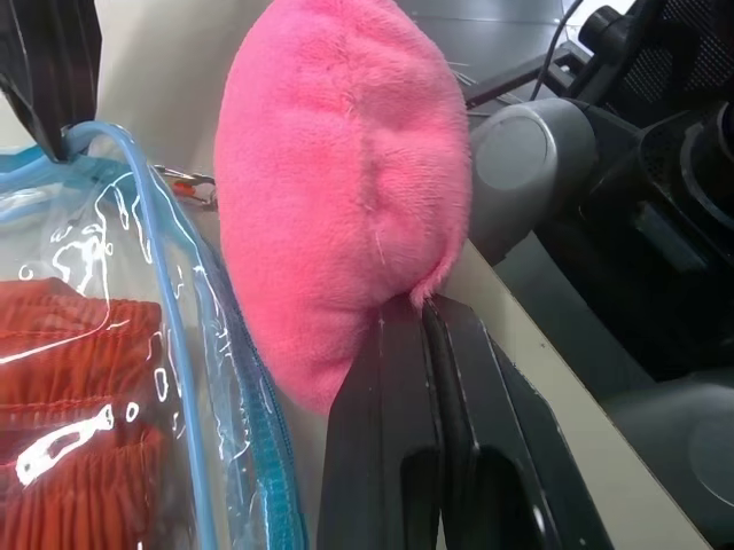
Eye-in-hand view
Looking at this photo, what's the depth of the surface at column 490, row 170, in inches?
=> 15
Camera-to-surface at column 618, row 139 range, in inches?
=> 13
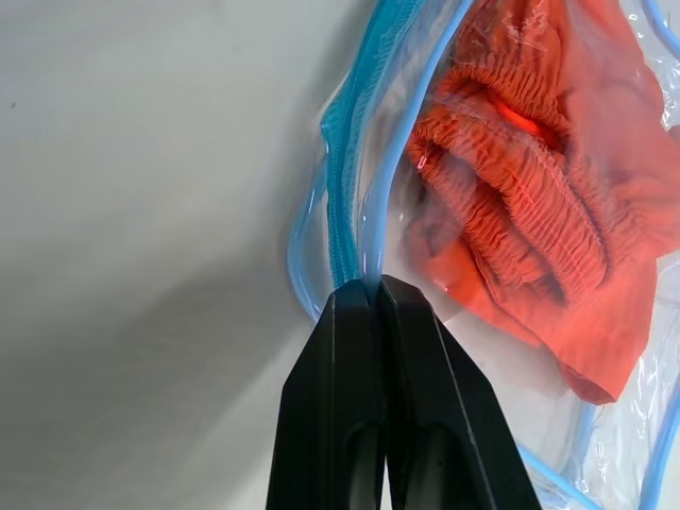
Looking at this photo, what's the depth of the surface at column 658, row 226, in inches?
=> 6
Camera-to-surface at column 471, row 270 range, in inches?
=> 5
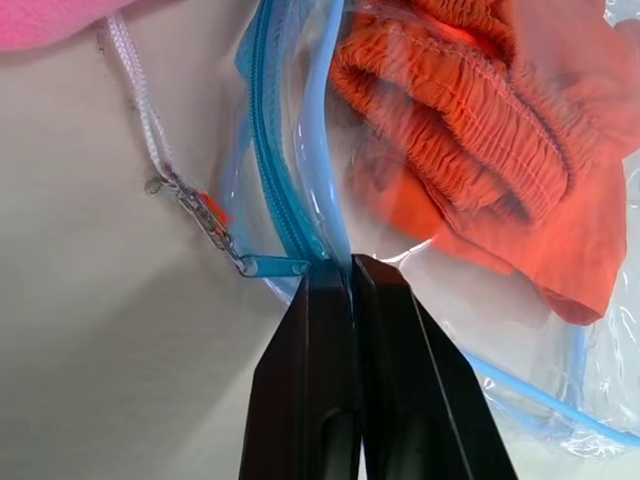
Looking at this photo, what's the depth of the surface at column 175, row 105, in inches?
=> 4
Camera-to-surface at column 55, row 238 range, in inches?
=> 4
